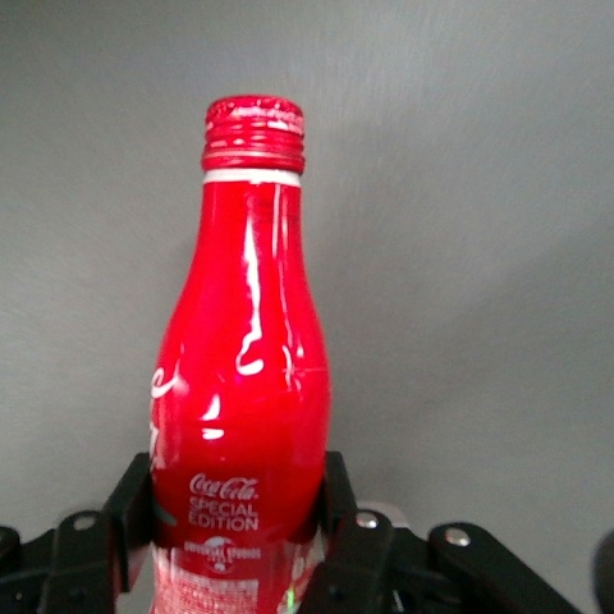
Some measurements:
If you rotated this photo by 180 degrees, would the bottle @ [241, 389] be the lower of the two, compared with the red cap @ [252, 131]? no
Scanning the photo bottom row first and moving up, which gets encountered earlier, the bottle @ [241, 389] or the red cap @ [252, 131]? the bottle
